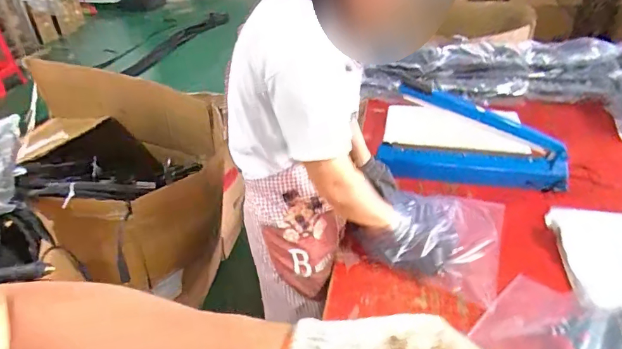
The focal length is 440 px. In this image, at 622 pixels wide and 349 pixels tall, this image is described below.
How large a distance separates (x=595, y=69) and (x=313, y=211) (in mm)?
1321

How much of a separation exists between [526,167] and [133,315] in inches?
43.65

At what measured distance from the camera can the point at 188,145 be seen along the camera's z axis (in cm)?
163.4

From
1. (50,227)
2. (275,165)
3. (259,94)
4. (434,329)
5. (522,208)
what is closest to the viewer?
(434,329)

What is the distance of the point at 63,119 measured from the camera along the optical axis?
5.415ft

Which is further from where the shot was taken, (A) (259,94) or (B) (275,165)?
(B) (275,165)

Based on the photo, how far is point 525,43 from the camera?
1.88m

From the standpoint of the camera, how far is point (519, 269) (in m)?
0.97

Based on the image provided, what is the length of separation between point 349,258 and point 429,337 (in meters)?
0.72

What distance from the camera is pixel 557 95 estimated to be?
5.232 feet

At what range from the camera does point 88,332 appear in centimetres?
31.0

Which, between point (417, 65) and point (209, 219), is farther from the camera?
point (417, 65)

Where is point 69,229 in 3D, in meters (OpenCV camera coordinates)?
(-0.581, 0.133, 1.047)

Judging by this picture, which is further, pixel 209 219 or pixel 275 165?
pixel 209 219

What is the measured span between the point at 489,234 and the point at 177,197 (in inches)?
30.06

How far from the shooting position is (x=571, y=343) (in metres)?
0.75

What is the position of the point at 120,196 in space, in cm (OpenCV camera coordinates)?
(-47.0, 5.5, 107.5)

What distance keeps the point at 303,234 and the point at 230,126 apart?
27.1 cm

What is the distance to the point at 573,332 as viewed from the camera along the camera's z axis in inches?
30.10

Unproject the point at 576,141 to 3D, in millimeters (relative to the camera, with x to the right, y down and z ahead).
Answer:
(819, -102, 1342)

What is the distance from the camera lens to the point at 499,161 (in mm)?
1190

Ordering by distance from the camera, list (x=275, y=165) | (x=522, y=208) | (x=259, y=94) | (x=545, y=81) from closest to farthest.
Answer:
1. (x=259, y=94)
2. (x=275, y=165)
3. (x=522, y=208)
4. (x=545, y=81)

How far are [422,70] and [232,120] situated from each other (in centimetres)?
96.3
